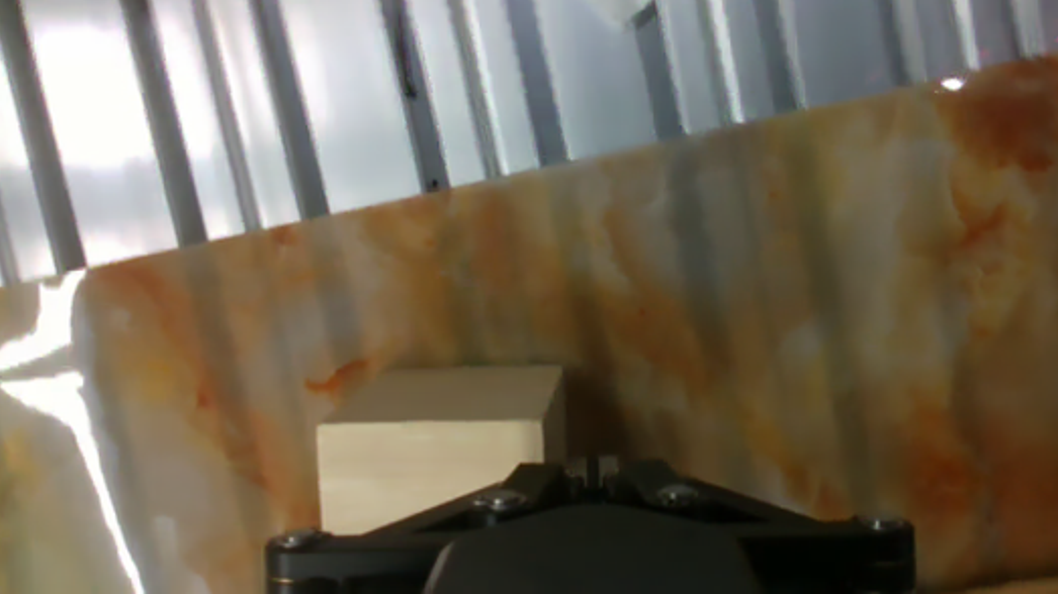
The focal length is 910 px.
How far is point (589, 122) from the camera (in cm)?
30.2
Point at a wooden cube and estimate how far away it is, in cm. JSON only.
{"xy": [431, 433], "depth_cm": 23.3}
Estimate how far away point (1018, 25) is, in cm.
30.6
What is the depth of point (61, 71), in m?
0.294
